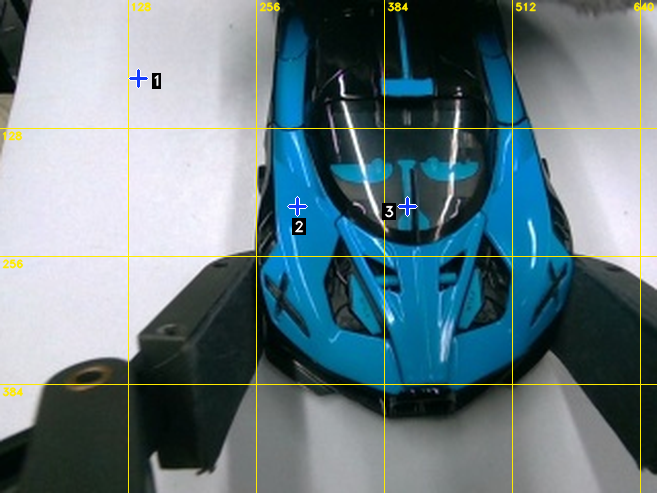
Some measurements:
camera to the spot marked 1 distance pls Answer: approximately 14.9 centimetres
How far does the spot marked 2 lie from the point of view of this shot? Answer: approximately 8.7 centimetres
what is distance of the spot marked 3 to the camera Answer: approximately 8.5 centimetres
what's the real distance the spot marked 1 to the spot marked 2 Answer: approximately 9.4 centimetres
